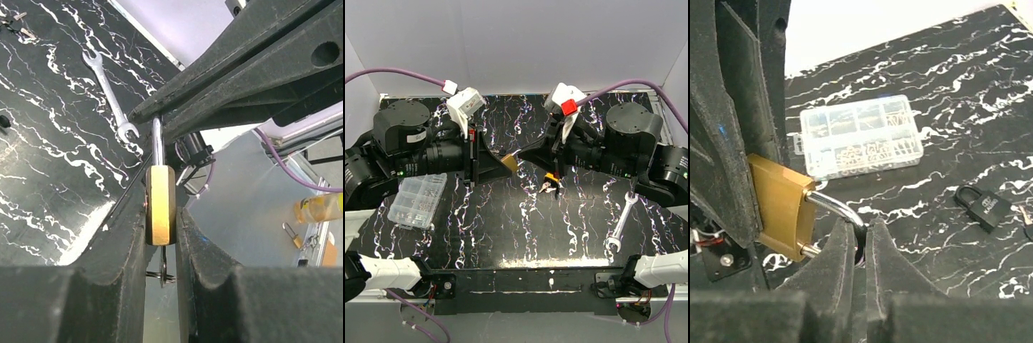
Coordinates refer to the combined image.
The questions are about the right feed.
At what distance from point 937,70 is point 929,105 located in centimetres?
9.7

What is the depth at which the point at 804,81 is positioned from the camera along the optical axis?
803 millimetres

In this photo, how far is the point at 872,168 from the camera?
673 millimetres

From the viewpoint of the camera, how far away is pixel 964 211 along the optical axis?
2.098ft

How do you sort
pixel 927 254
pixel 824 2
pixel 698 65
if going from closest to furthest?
pixel 698 65 < pixel 927 254 < pixel 824 2

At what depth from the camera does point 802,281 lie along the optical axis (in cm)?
8.5

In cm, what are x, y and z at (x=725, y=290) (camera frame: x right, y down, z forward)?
(-20.7, 18.1, 58.7)

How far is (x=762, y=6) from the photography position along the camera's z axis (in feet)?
0.449

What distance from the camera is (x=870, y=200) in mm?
658

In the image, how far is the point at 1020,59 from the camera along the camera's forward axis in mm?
814

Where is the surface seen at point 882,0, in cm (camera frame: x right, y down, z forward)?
(4.4, -35.7, 80.5)

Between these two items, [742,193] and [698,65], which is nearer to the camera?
[698,65]

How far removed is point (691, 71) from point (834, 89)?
682mm

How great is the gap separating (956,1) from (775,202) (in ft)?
2.859

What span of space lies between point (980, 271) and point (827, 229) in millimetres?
250

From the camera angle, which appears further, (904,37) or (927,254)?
(904,37)

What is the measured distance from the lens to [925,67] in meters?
0.809

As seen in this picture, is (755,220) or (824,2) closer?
(755,220)

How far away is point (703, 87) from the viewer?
0.124 m

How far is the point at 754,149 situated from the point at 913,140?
54.0 centimetres

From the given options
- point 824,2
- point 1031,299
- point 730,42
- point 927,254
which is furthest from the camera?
point 824,2

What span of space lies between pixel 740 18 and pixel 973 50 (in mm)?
774

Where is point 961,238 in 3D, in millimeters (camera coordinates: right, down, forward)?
(161, 108, 616)
